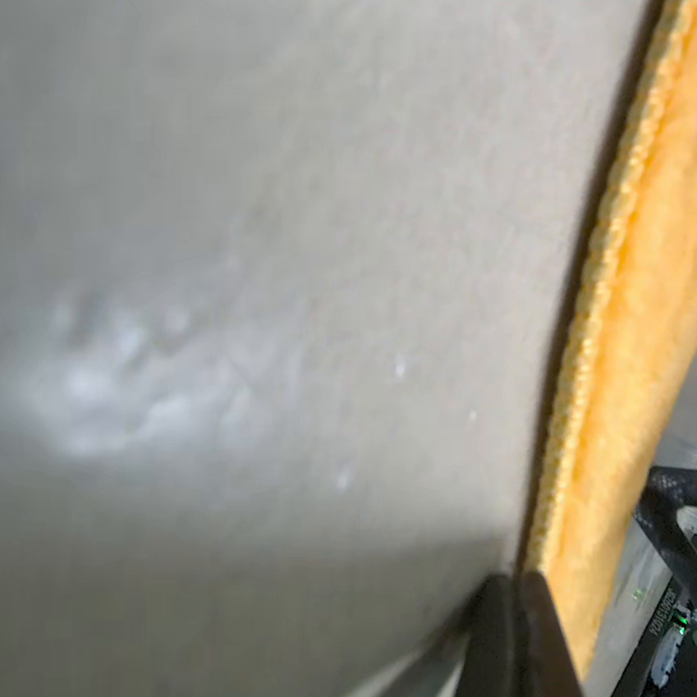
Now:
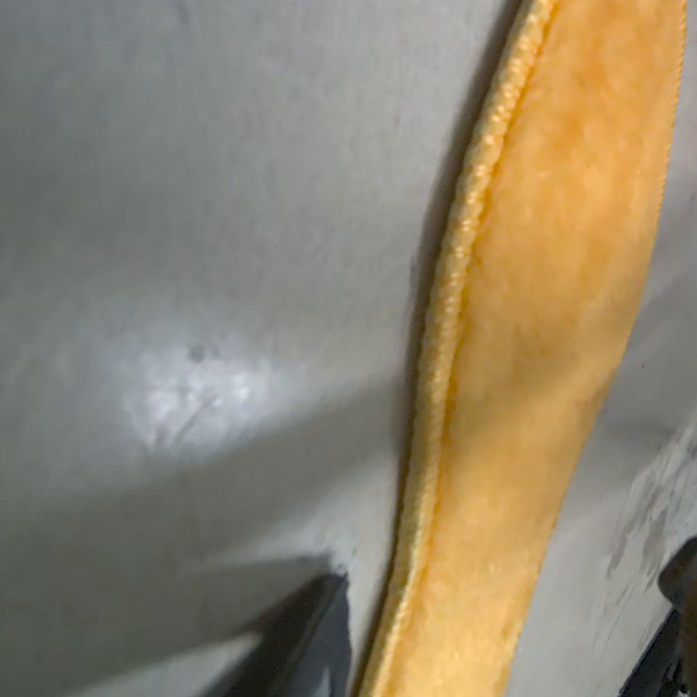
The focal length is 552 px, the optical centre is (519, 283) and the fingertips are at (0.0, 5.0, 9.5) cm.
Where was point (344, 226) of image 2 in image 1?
[530, 221]
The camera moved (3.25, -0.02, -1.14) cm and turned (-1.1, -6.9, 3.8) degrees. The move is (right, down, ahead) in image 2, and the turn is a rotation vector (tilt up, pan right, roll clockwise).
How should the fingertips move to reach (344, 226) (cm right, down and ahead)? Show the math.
Same point in image 1: (530, 221)
Lens distortion: small
Without the rotation = (530, 221) rotated by (1.1, 6.9, -3.8) degrees = (592, 207)
Parallax in x = 592 - 344 = 248 px
Pixels from centre = 592 - 519 = 73 px
Depth = (focal length × move right - pixels from centre × move ahead) / parallax = (552 × 3.25 - 73 × (-1.14)) / 248 = (1794 - (-83.22)) / 248 = 1877.22 / 248 = 7.6 cm
Right of the camera = (x - centre x) × depth / focal length = (344 - 519) × 7.6 / 552 = -2.4 cm
Down from the camera = (y - centre y) × depth / focal length = (226 - 283) × 7.6 / 552 = -0.8 cm
From the fingertips = (right, down, depth) - fingertips = (-2.4, -0.8, 7.6) - (0.0, 5.0, 9.5) = (-2.4, -5.8, -1.9) cm
Would the fingertips close on that exact spot? no
